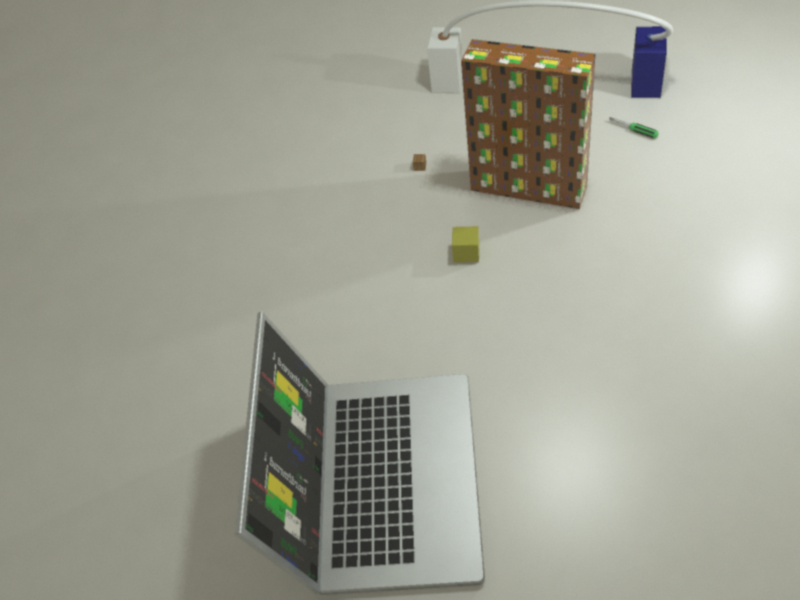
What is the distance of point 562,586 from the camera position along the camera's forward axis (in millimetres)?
1158

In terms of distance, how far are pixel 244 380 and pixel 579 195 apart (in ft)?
2.108

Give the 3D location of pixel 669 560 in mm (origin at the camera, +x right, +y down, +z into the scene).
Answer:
(348, 336, 1163)

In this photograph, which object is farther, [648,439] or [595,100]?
[595,100]

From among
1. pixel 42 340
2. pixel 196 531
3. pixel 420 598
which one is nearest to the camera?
pixel 420 598

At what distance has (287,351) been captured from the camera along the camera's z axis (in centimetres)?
128.1

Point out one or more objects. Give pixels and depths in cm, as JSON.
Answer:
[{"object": "box", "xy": [528, 121], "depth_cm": 145.6}, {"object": "block", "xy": [465, 244], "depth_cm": 149.0}]

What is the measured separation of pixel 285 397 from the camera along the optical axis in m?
1.236

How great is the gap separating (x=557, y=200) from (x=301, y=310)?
1.584 ft

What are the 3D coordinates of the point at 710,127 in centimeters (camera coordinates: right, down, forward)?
(57.1, -31.7, 165.9)

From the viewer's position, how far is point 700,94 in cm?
171.9

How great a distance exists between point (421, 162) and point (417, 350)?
0.410m

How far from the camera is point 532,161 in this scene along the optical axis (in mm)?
1520

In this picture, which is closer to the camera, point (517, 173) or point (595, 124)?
point (517, 173)

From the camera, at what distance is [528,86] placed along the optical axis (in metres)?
1.402

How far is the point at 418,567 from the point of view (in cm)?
118.4

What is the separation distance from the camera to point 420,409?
4.384ft

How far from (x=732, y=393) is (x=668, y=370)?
95 millimetres
